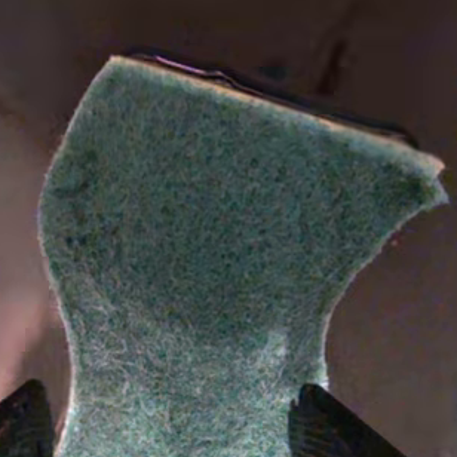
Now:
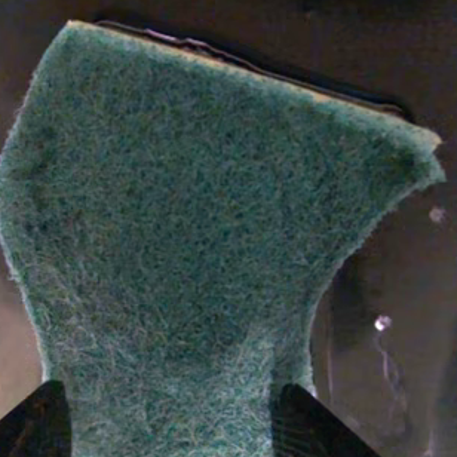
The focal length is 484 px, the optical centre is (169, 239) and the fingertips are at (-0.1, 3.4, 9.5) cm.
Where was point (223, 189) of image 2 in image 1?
[248, 208]
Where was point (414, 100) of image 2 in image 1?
[419, 128]
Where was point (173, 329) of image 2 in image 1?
[200, 335]
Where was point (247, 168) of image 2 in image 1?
[269, 189]
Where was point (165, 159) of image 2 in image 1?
[196, 180]
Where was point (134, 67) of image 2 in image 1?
[171, 99]
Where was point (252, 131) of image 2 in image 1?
[275, 156]
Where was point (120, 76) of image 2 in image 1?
[158, 107]
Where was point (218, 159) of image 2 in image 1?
[244, 181]
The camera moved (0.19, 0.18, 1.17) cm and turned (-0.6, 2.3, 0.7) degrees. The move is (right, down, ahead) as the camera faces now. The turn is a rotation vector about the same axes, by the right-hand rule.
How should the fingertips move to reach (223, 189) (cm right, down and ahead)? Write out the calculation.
Same point in image 1: (248, 208)
Lens distortion: small, but the point shifts too little to triangulate reliably
Depth: about 10.0 cm
Right of the camera = (x - centre x) * depth / focal length = (223 - 169) * 10.0 / 484 = 1.1 cm
Down from the camera = (y - centre y) * depth / focal length = (189 - 239) * 10.0 / 484 = -1.0 cm
Offset = (right, down, depth) - fingertips = (1.1, -1.0, 10.0) - (-0.1, 3.4, 9.5) = (1.2, -4.4, 0.5) cm
Is that point where the fingertips would close? no
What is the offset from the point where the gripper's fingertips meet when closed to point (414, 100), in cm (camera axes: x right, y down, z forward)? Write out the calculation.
Same point in image 1: (419, 128)
Lens distortion: small
With the camera's turn undone = (419, 128) rotated by (0.6, -2.3, -0.7) degrees = (394, 122)
Parallax in y = 122 - 100 = 22 px
Pixels from centre = 122 - 239 = -117 px
Depth = (focal length * move down - pixels from centre * move ahead) / parallax = (484 * 0.18 - (-117) * 1.17) / 22 = (87.12 - (-136.89)) / 22 = 224.01 / 22 = 10.2 cm
Right of the camera = (x - centre x) * depth / focal length = (414 - 169) * 10.2 / 484 = 5.2 cm
Down from the camera = (y - centre y) * depth / focal length = (100 - 239) * 10.2 / 484 = -2.9 cm
Offset = (right, down, depth) - fingertips = (5.2, -2.9, 10.2) - (-0.1, 3.4, 9.5) = (5.3, -6.3, 0.7) cm
Is that point where the fingertips would close? no
